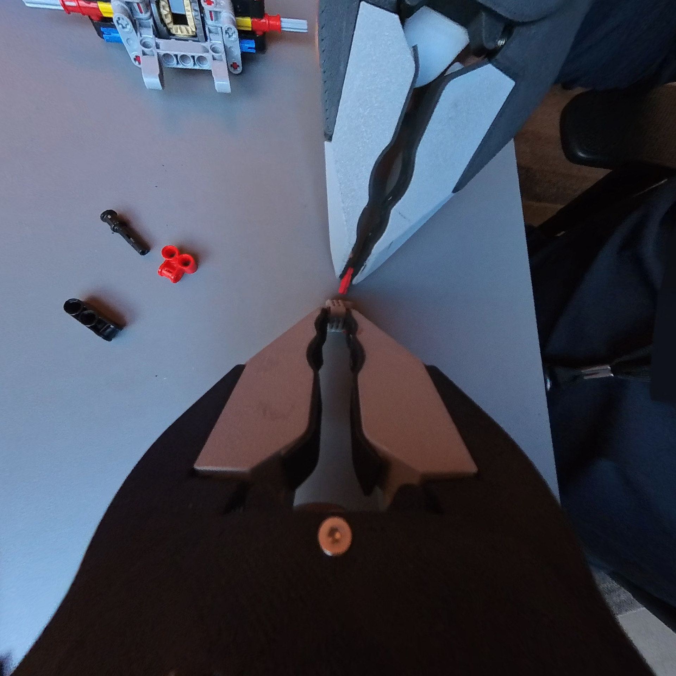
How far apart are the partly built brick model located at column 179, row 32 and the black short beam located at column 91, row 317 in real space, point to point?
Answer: It comes to 6.1 inches.
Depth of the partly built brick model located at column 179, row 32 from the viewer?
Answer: Depth: 5.9 inches.
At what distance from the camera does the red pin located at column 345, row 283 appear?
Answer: About 6.2 inches.
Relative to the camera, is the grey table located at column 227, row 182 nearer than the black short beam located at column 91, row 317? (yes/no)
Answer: No.
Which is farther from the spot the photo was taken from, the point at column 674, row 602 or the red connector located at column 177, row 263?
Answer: It's the point at column 674, row 602.
